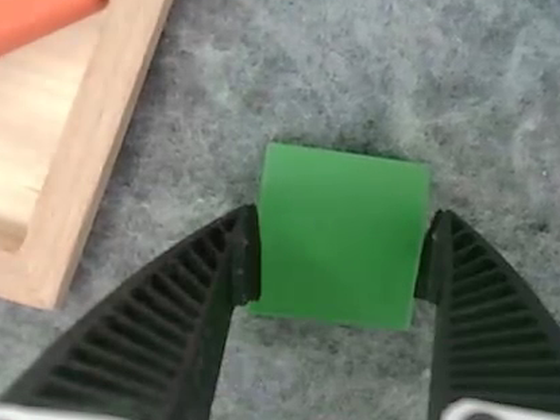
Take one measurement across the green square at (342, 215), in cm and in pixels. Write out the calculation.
Real span ≈ 3.6 cm
Edges: (329, 322), (351, 153)
Span in pixels = √((351 - 329)² + (322 - 153)²) = 170 px
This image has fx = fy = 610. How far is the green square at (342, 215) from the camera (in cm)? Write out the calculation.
Depth = focal length × real span / span in pixels = 610 × 3.6 / 170 = 12.9 cm
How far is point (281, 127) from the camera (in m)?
0.14
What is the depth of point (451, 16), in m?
0.14
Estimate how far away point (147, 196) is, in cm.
13.8
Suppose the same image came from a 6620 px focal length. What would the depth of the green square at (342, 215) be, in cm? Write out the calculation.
Depth = focal length × real span / span in pixels = 6620 × 3.6 / 170 = 140.2 cm
